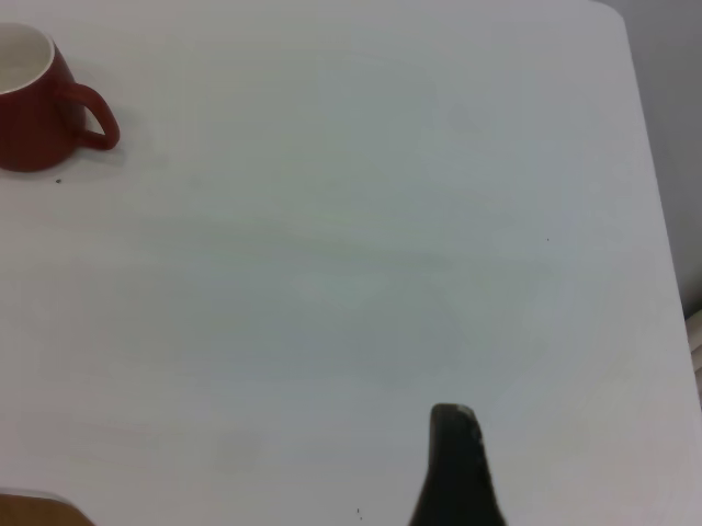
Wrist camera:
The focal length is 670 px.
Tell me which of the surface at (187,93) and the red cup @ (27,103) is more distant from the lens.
The surface at (187,93)
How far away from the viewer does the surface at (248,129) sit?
About 24 inches
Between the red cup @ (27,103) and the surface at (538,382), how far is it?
About 17 inches
